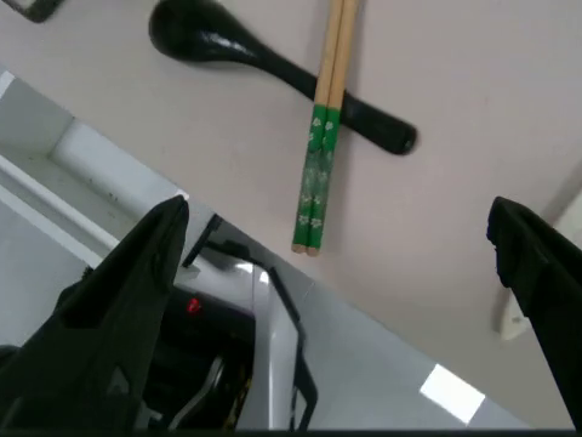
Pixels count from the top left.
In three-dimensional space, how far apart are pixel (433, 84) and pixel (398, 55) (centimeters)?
roughly 2.6 cm
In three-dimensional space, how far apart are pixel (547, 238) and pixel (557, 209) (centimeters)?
roughly 14.1 cm
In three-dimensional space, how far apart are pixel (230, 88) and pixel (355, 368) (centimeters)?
roughly 88.1 cm
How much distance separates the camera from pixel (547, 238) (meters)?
0.095 m from the camera.
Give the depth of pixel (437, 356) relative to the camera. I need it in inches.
I'd estimate 8.4 in.
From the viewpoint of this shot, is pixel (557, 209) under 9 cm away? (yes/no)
No.
